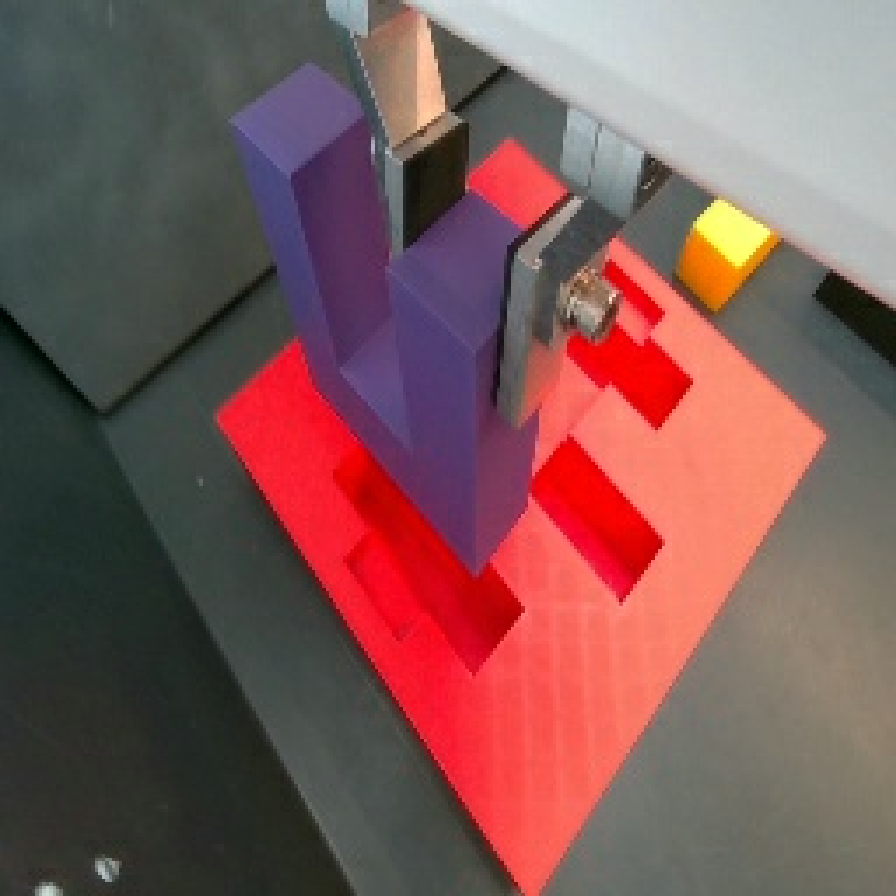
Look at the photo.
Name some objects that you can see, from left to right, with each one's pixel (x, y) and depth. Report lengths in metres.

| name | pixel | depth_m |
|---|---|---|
| red board with slots | [663, 456] | 0.281 |
| yellow block | [722, 246] | 0.349 |
| black block | [869, 320] | 0.357 |

